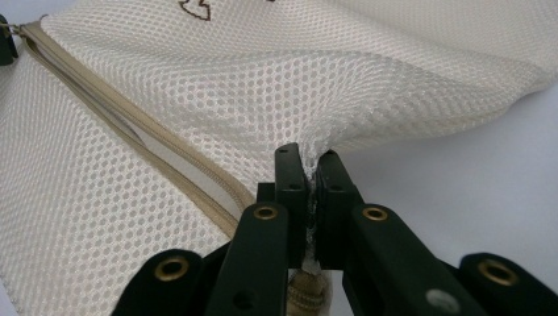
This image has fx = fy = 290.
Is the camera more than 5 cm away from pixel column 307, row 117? yes
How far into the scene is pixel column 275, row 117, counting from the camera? ~12.7 cm
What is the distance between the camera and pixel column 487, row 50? ~20.2 cm
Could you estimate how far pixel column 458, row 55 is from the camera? ~18.1 cm
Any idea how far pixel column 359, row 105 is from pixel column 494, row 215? ~10.6 cm
